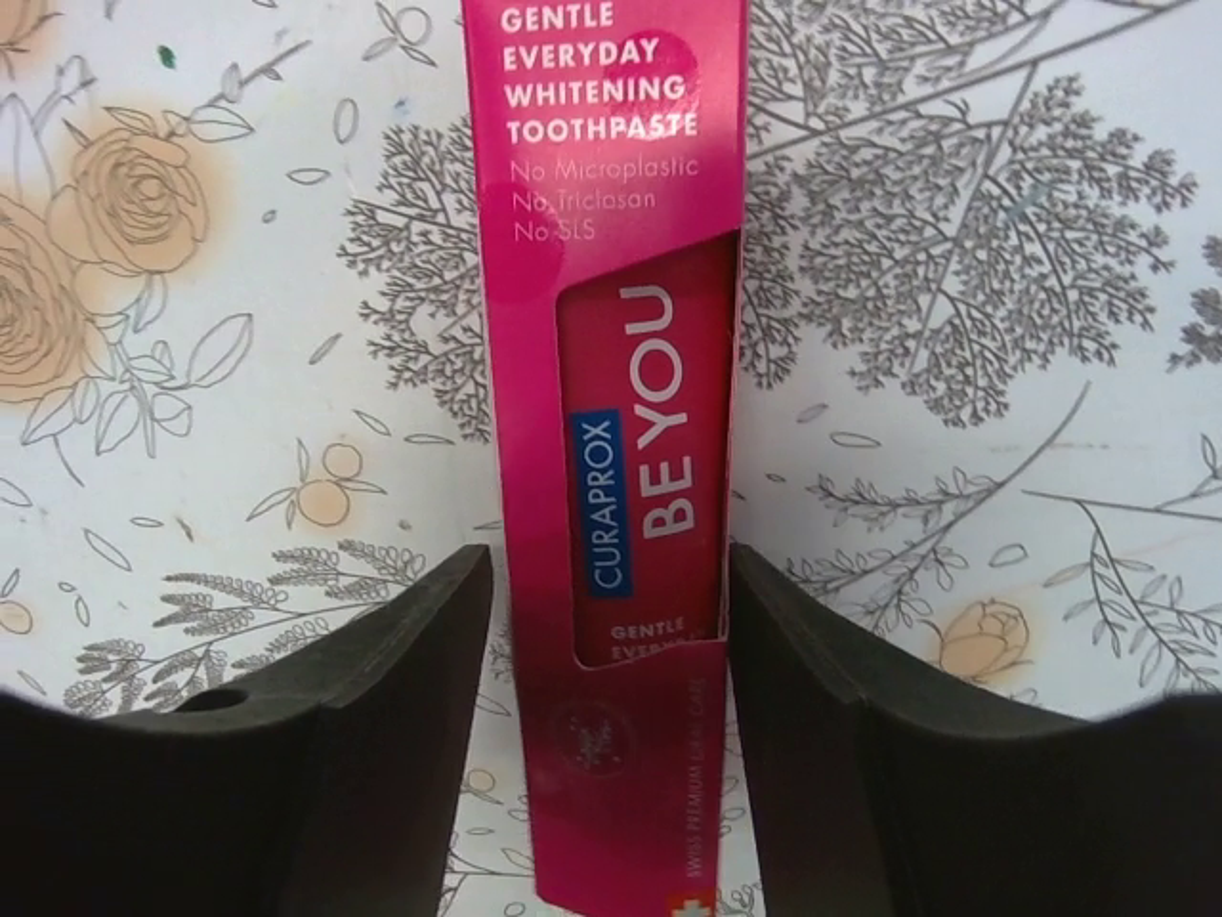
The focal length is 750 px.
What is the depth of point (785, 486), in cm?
14.6
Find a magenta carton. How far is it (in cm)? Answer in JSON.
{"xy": [608, 104], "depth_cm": 9.6}
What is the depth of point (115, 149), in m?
0.14
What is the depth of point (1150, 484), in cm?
13.8
